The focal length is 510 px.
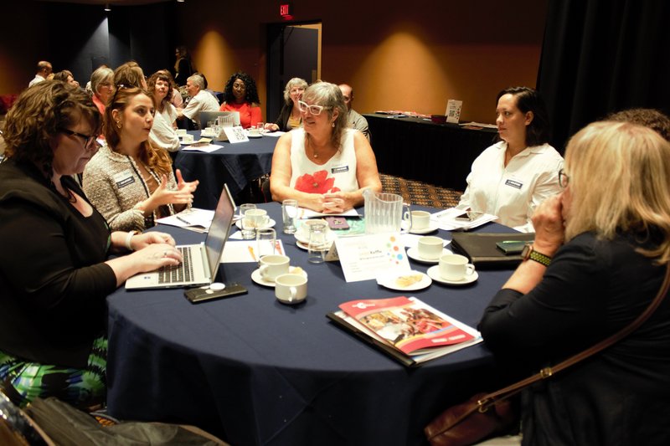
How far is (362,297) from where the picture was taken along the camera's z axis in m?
1.62

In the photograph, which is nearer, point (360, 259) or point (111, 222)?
point (360, 259)

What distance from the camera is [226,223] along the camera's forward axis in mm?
1639

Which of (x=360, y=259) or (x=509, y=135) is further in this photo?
(x=509, y=135)

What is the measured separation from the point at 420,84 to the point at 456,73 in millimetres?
678

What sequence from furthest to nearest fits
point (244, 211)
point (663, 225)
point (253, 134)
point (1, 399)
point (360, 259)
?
point (253, 134) > point (244, 211) > point (360, 259) > point (663, 225) > point (1, 399)

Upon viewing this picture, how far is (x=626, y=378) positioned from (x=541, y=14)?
251 inches

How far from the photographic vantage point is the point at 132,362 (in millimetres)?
1440

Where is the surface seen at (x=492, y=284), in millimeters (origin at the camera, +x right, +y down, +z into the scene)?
(541, 211, 1757)

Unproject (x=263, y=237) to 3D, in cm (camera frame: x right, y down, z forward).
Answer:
(-29, 6, 206)

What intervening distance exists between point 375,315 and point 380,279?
300 mm

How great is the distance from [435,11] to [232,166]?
472 cm

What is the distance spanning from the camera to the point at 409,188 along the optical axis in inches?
279

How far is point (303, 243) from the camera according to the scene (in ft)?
6.75

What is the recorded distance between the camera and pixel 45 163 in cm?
165

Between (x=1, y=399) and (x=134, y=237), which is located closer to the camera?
(x=1, y=399)

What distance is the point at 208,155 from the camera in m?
4.57

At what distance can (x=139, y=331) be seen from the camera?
140cm

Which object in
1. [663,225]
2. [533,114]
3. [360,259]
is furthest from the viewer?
[533,114]

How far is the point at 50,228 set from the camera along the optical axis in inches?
60.4

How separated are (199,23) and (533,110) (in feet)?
39.2

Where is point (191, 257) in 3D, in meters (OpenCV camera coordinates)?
(-0.53, 0.13, 1.87)

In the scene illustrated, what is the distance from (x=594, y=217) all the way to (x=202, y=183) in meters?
3.88
